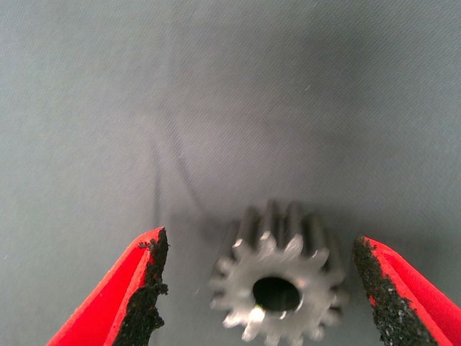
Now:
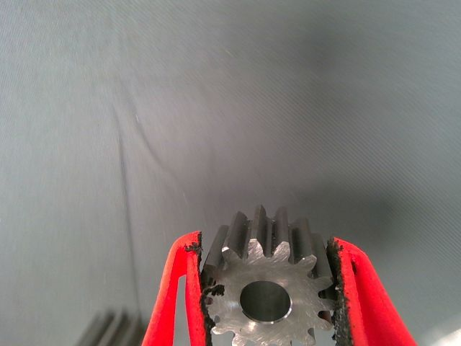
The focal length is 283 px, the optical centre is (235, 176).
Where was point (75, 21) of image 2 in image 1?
[120, 37]
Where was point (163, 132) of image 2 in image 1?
[211, 175]
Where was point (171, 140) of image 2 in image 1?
[221, 185]
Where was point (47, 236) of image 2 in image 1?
[59, 277]
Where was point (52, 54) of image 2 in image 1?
[88, 74]
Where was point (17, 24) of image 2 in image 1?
[51, 37]
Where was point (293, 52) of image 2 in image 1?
[389, 93]
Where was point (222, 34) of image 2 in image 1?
[302, 65]
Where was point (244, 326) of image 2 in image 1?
moved
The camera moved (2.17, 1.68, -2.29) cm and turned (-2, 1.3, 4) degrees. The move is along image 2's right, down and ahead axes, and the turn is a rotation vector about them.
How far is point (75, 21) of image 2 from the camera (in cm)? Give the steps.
Match in image 1: (120, 37)
Lens distortion: small
Corrected for the turn = (120, 37) rotated by (2, -1.3, -4) degrees = (100, 32)
Disparity in x = 100 − 75 = 25 px
Pixels from centre = 100 − 235 = -135 px
Depth = (focal length × move right − pixels from centre × move ahead) ÷ disparity = (283 × 2.17 − (-135) × (-2.29)) ÷ 25 = (614.11 − 309.15) ÷ 25 = 304.96 ÷ 25 = 12.2 cm
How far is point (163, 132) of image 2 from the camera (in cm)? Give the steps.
Match in image 1: (211, 175)
Lens distortion: small
Corrected for the turn = (211, 175) rotated by (2, -1.3, -4) degrees = (204, 167)
Disparity in x = 204 − 163 = 41 px
Pixels from centre = 204 − 235 = -31 px
Depth = (focal length × move right − pixels from centre × move ahead) ÷ disparity = (283 × 2.17 − (-31) × (-2.29)) ÷ 41 = (614.11 − 70.99) ÷ 41 = 543.12 ÷ 41 = 13.2 cm
